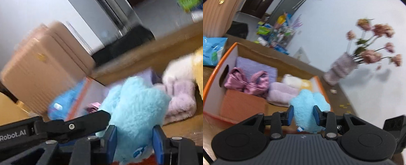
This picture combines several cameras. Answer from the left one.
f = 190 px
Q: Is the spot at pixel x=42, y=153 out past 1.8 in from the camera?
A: yes
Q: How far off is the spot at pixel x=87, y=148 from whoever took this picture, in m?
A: 0.086 m
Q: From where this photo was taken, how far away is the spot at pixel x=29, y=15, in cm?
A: 292.5 cm
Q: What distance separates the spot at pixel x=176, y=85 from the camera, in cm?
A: 28.6 cm
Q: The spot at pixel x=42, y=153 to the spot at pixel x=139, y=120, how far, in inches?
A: 2.8 in
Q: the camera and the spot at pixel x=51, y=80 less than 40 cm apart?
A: no
